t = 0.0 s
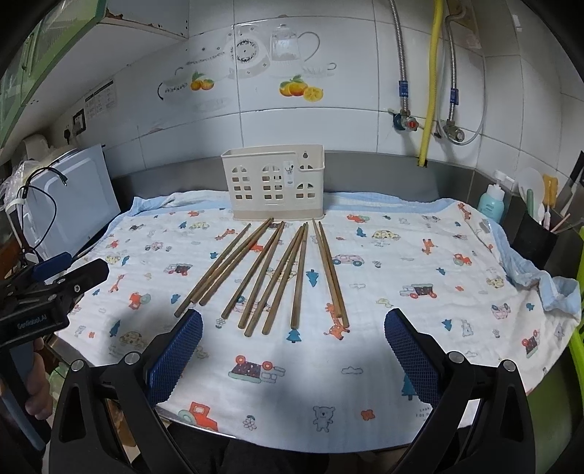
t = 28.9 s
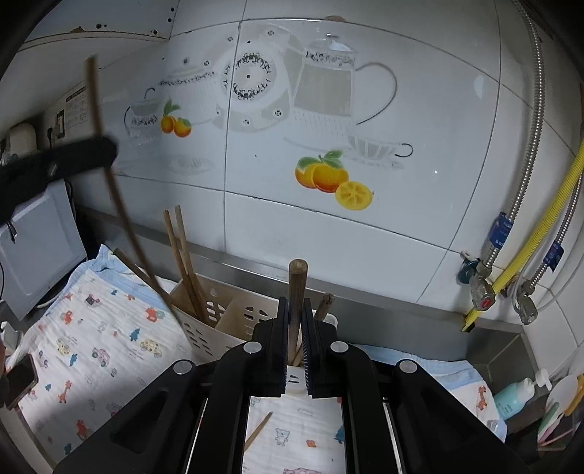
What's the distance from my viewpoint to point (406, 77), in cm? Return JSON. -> {"value_cm": 16.9}
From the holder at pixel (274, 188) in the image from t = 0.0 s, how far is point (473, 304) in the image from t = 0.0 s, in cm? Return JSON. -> {"value_cm": 40.1}
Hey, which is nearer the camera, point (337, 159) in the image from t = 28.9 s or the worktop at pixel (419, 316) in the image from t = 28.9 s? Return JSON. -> {"value": "point (337, 159) in the image from t = 28.9 s"}
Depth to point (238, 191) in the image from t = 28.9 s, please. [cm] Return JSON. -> {"value_cm": 30.2}
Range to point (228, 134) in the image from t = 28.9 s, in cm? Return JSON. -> {"value_cm": 25.9}
